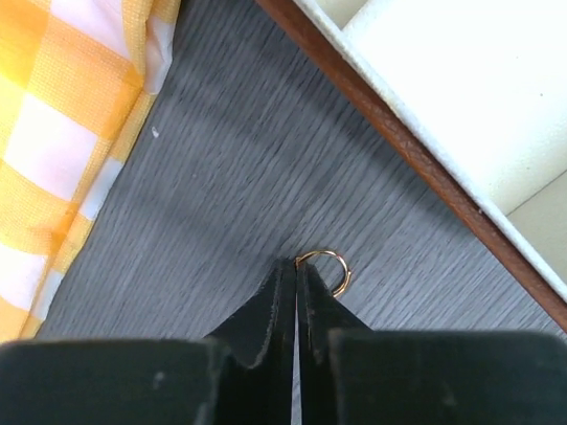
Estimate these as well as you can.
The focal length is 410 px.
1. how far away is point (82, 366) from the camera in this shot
3.3 centimeters
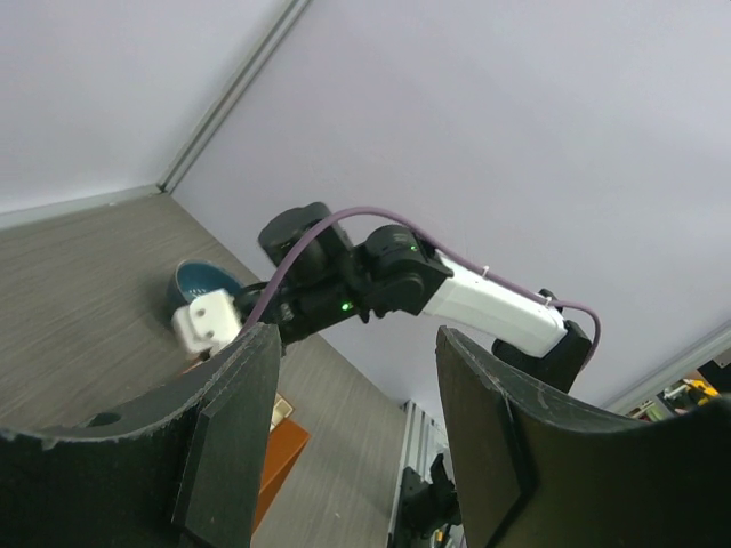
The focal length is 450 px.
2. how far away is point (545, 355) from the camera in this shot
49.9 centimeters
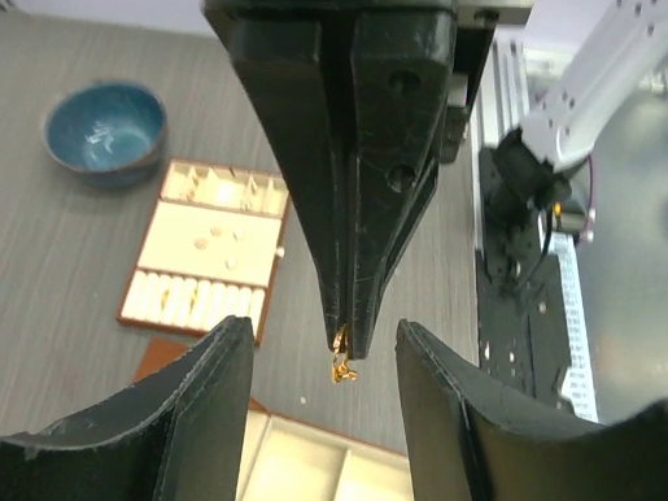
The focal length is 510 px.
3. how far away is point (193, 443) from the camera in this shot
8.3 centimeters
